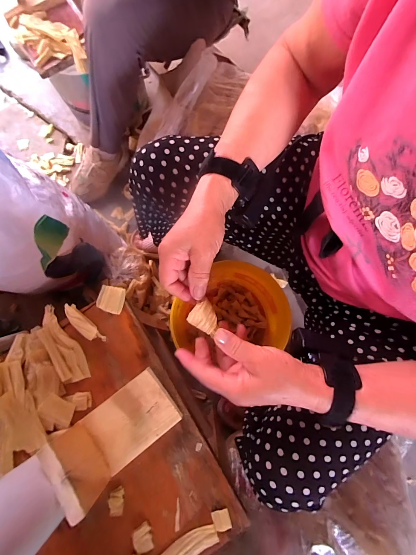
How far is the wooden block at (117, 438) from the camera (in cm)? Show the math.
Opposite edges: (161, 384), (54, 492)
Physical size ≈ 17.5 cm
Apparent size = sqrt((161 - 54)^2 + (492 - 384)^2) = 152 px
Focal length ≈ 260 px
Distance from the camera = focal length * physical size / apparent size = 260 * 17.5 / 152 = 29.9 cm
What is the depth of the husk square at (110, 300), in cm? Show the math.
Opposite edges: (115, 286), (107, 312)
Physical size ≈ 3.9 cm
Apparent size = sqrt((115 - 107)^2 + (312 - 286)^2) = 27 px
Distance from the camera = focal length * physical size / apparent size = 260 * 3.9 / 27 = 37.6 cm
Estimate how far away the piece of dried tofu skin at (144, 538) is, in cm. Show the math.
Opposite edges: (143, 522), (147, 553)
Physical size ≈ 3.7 cm
Apparent size = sqrt((147 - 143)^2 + (553 - 522)^2) = 31 px
Distance from the camera = focal length * physical size / apparent size = 260 * 3.7 / 31 = 31.0 cm
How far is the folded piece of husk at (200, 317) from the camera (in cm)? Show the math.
Opposite edges: (189, 312), (217, 329)
Physical size ≈ 3.6 cm
Apparent size = sqrt((217 - 189)^2 + (329 - 312)^2) = 33 px
Distance from the camera = focal length * physical size / apparent size = 260 * 3.6 / 33 = 28.4 cm
